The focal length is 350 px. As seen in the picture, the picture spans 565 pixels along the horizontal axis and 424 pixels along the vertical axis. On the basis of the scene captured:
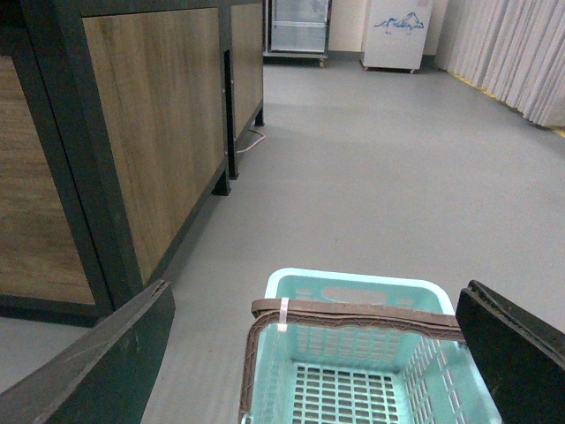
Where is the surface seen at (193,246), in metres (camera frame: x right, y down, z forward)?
(-0.233, 0.076, 0.930)

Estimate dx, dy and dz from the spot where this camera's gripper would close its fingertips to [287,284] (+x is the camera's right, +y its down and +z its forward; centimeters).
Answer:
(0.0, 9.7, 51.7)

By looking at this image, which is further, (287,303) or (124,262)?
(124,262)

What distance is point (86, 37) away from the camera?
0.443m

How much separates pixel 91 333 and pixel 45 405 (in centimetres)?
1.8

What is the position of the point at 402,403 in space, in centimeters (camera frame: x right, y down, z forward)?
(19.9, 30.8, 57.9)

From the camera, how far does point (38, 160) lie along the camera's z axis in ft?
1.650

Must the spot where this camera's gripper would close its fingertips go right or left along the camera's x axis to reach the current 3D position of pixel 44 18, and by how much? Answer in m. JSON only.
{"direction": "left", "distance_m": 0.282}

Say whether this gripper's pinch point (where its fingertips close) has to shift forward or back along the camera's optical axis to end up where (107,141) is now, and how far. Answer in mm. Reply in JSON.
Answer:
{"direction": "forward", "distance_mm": 402}

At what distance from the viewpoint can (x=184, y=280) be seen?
2.646ft

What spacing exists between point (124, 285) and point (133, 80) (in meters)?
0.338

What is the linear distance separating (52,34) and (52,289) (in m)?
0.434

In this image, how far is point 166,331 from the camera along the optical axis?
0.314ft

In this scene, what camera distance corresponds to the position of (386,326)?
37.8 centimetres

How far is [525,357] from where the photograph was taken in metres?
0.076

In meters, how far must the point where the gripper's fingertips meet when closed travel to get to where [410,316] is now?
0.317

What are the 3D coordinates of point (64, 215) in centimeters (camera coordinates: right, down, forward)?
(-33.9, -0.3, 54.4)

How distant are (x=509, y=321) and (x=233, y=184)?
3.999 ft

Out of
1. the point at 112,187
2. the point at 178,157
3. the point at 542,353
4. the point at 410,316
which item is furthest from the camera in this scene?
the point at 178,157

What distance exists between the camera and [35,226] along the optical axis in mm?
565

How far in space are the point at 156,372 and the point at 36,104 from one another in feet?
1.644

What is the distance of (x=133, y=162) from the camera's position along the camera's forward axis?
1.903 feet

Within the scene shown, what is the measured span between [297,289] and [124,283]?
0.295 meters

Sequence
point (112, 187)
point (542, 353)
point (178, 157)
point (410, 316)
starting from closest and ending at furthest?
1. point (542, 353)
2. point (410, 316)
3. point (112, 187)
4. point (178, 157)

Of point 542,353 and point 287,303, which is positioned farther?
point 287,303

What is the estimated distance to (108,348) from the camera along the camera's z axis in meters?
0.070

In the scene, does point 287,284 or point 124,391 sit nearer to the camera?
point 124,391
